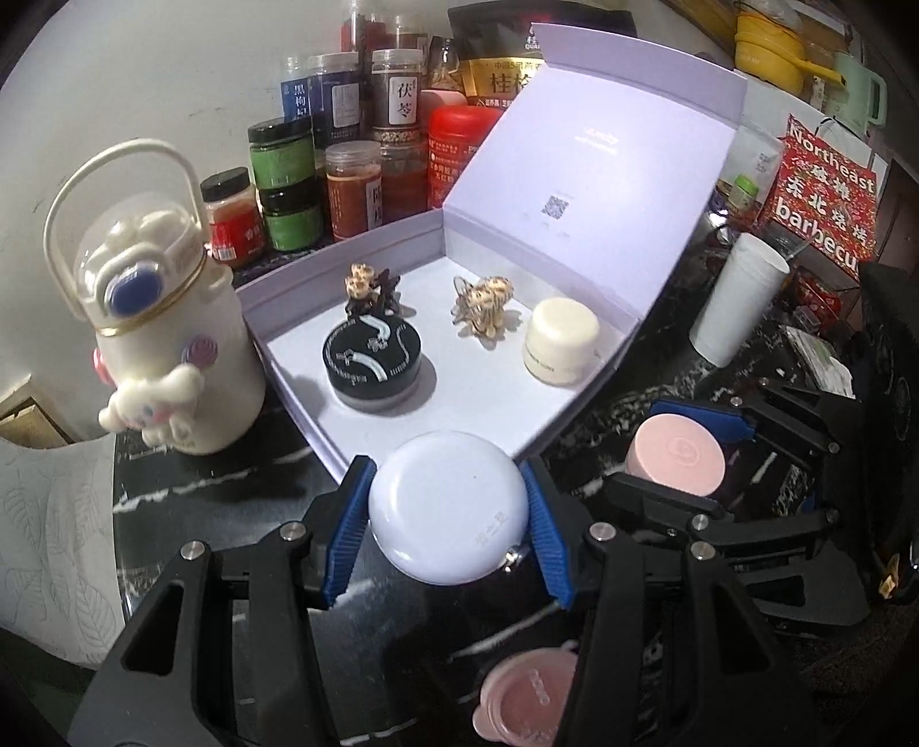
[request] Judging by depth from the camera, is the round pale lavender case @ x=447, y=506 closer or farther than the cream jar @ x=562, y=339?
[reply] closer
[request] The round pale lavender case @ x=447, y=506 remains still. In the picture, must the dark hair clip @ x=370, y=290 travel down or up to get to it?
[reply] down
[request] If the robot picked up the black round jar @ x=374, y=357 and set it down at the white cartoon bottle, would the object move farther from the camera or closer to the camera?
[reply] closer
